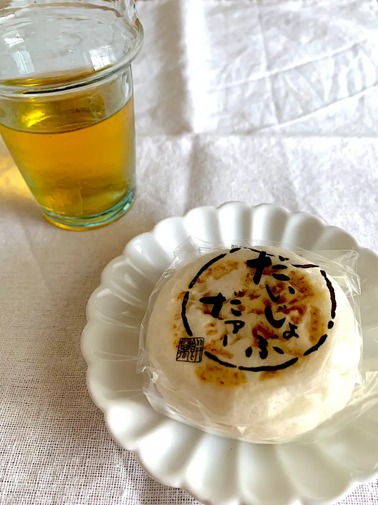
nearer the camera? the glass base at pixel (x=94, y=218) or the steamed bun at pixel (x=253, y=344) the steamed bun
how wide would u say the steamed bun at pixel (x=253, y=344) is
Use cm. 8.1 cm
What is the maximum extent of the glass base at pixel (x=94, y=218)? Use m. 0.046 m
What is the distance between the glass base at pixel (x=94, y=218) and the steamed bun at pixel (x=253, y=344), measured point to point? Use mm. 136 mm
